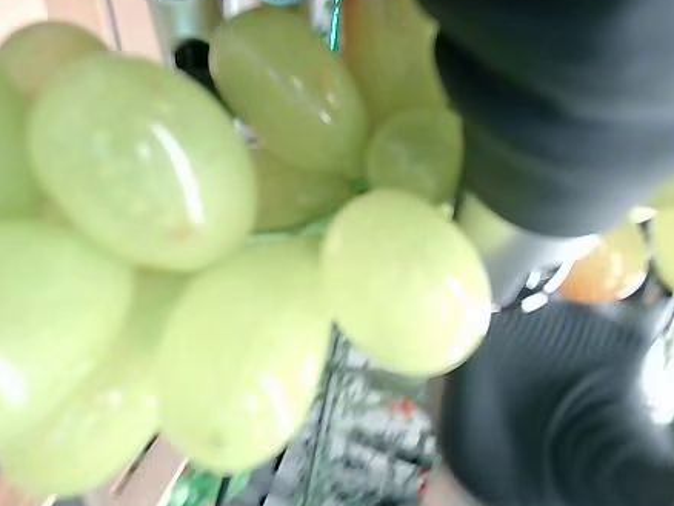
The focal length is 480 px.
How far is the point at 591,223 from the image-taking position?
0.234 ft

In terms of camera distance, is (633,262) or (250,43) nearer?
(250,43)

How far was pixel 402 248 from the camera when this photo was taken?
0.238 ft

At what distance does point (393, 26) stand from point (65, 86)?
0.058m

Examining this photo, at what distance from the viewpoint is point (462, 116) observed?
6.7cm

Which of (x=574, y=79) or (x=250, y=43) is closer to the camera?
(x=574, y=79)

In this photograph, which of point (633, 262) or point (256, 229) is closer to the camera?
point (256, 229)

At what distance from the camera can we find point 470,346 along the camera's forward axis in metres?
0.077

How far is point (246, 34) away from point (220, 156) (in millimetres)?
34

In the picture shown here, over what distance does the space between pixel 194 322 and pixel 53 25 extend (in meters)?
0.063

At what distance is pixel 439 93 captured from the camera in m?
0.094

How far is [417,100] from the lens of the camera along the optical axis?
0.316 feet

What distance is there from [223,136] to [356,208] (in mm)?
24

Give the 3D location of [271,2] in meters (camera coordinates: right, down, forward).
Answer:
(-0.016, -0.063, 0.122)

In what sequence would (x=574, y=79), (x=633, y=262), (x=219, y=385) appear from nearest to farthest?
(x=574, y=79) → (x=219, y=385) → (x=633, y=262)

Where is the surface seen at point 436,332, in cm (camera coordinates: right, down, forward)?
(1.5, 1.2, 7.3)

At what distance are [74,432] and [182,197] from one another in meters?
0.042

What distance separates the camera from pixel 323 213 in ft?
0.349

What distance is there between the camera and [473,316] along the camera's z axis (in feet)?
0.245

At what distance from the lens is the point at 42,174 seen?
69 mm

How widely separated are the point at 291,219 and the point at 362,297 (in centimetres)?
3.5

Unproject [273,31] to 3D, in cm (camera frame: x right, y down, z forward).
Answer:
(-1.2, -4.1, 9.0)

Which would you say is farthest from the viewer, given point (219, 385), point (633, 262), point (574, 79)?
point (633, 262)
